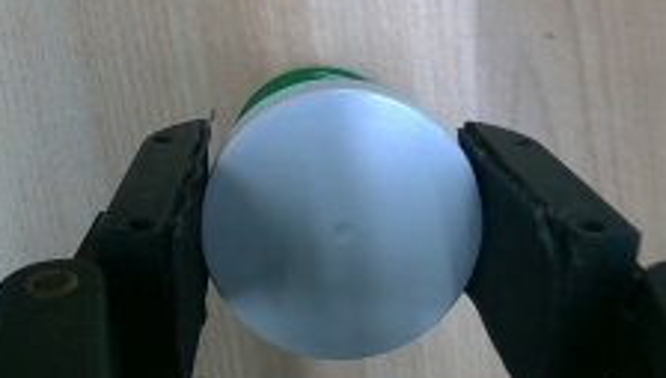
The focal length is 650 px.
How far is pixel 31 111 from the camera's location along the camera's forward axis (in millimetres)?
145

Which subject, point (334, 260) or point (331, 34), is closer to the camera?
point (334, 260)

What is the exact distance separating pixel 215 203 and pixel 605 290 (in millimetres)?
49

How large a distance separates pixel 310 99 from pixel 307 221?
17 millimetres

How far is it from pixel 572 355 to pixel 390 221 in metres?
0.027

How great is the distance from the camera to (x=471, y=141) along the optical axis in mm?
100

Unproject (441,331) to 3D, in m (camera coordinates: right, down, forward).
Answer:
(0.026, 0.034, 0.163)

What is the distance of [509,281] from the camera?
8.7 cm

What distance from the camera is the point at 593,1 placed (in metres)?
0.147

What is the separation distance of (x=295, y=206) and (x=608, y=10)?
98 mm

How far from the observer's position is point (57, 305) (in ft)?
0.216

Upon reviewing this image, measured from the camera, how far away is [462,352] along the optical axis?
164 millimetres

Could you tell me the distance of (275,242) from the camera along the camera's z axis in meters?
0.090

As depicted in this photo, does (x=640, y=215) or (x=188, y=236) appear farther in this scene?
(x=640, y=215)

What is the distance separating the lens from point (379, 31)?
0.145m

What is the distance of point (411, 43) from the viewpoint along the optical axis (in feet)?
0.480

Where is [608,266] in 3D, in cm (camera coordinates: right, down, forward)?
(3.0, 0.8, 7.5)

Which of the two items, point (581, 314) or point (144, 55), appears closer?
point (581, 314)

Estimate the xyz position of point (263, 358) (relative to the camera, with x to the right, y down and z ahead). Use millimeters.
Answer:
(-18, 41, 161)

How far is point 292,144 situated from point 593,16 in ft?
0.307
